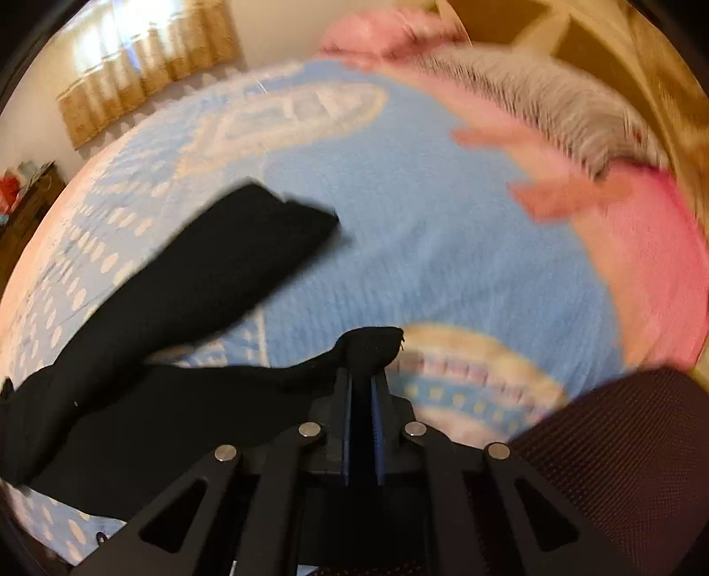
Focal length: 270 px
Looking at this photo, would you say the spot at (x=189, y=430) is nearer to the camera than the spot at (x=540, y=167)?
yes
dist the spot at (x=189, y=430) to the spot at (x=396, y=298)?
Between the spot at (x=189, y=430) and the spot at (x=396, y=298), the distance is 14.1 centimetres.
Using depth, how far is the spot at (x=540, y=167) from the spot at (x=347, y=79)?
Going straight from the spot at (x=540, y=167) to the spot at (x=347, y=79) covers 44.1 centimetres.
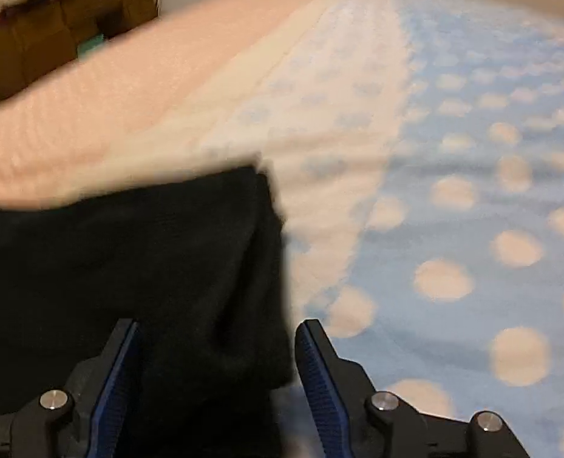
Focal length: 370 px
Looking at this photo, would you say the spot at (x=50, y=435) is nearer to the camera than the spot at (x=492, y=90)?
yes
dist the spot at (x=388, y=255) to the spot at (x=8, y=347)?
Between the spot at (x=388, y=255) and the spot at (x=8, y=347), the distance is 17.9 centimetres.
Using depth, how far is the spot at (x=16, y=109) from the spot at (x=305, y=249)?
Going straight from the spot at (x=16, y=109) to the spot at (x=305, y=249) covers 47.0 centimetres.
